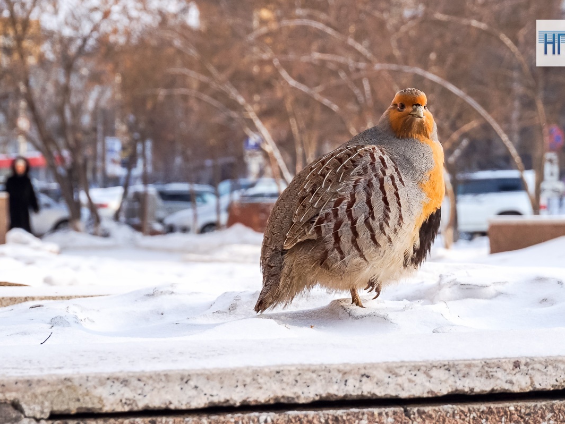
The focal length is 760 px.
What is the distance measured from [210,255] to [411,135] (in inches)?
439

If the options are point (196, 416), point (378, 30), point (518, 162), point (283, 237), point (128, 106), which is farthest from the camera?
point (128, 106)

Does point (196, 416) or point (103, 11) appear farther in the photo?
point (103, 11)

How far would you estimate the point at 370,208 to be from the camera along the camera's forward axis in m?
3.37

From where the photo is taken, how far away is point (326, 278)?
11.6ft

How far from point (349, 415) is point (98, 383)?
84 centimetres

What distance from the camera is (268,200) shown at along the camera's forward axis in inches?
808

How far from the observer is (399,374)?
2.59m

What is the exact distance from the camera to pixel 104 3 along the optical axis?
704 inches

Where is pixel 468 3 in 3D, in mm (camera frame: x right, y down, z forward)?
(3575, -4015, 14719)

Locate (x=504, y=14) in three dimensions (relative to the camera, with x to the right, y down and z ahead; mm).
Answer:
(4481, -3978, 15405)

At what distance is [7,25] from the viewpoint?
60.0 feet

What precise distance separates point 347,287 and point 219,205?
20853 millimetres

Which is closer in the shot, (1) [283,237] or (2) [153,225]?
(1) [283,237]

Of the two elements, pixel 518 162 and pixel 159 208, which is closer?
pixel 518 162

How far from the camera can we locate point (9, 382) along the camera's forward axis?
8.10ft

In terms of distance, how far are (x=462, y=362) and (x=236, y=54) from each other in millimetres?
16101

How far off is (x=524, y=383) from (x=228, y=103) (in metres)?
20.1

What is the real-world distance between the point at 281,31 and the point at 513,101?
6011 mm

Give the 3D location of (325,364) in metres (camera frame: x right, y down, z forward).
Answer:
(0.15, 0.51, 2.57)

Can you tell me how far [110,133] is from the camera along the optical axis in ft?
94.8

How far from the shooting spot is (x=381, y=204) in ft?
11.1

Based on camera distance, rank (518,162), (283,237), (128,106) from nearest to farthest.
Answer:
(283,237) → (518,162) → (128,106)
